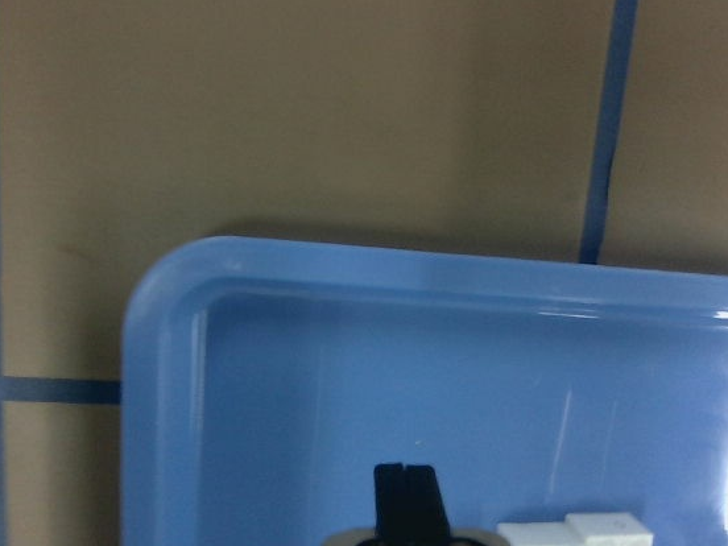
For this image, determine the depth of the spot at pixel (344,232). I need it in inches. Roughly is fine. 10 inches.
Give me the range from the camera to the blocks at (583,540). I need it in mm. 274 millimetres.
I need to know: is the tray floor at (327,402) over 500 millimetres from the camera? No.
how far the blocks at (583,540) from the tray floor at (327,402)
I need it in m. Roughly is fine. 0.13 metres.
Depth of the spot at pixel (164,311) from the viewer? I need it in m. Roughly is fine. 0.24 metres.
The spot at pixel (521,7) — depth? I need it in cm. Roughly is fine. 25 centimetres.
